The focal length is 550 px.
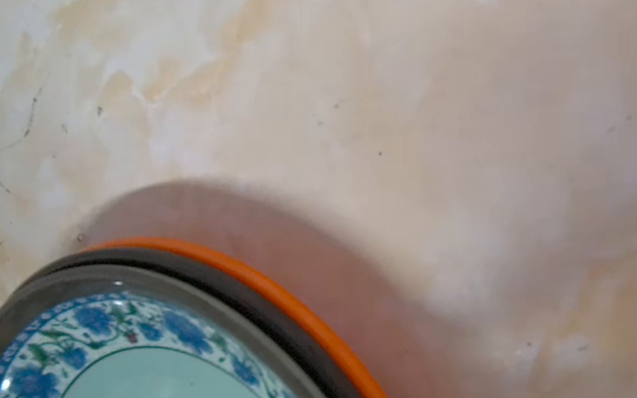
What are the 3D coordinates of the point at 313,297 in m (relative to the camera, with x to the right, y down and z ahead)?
(0.000, 0.023, 0.136)

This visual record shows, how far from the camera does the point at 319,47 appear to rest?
5.07 inches

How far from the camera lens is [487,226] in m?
0.110

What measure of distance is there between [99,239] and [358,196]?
3.46 inches

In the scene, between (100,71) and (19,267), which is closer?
(100,71)

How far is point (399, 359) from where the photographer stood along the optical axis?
12.4cm

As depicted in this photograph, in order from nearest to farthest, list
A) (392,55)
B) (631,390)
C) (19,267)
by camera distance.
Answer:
(631,390) → (392,55) → (19,267)

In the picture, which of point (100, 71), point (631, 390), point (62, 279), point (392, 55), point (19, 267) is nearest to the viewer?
point (631, 390)

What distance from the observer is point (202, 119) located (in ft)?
0.491

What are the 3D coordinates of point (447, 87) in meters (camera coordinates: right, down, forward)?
(0.027, -0.021, 0.113)

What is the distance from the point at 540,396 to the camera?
10.6 centimetres

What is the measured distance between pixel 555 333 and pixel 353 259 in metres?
0.048

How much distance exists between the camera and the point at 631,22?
0.092 metres

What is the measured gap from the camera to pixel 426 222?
0.386ft

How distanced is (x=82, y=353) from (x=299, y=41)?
0.312 feet

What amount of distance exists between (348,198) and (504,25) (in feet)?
0.157

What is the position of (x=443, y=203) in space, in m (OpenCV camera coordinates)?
(0.027, 0.001, 0.115)

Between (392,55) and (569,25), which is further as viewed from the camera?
(392,55)

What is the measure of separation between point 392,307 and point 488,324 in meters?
0.023

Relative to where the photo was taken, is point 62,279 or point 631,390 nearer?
point 631,390

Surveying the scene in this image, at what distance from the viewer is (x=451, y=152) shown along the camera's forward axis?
0.371 feet

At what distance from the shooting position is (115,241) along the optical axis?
17.3 centimetres
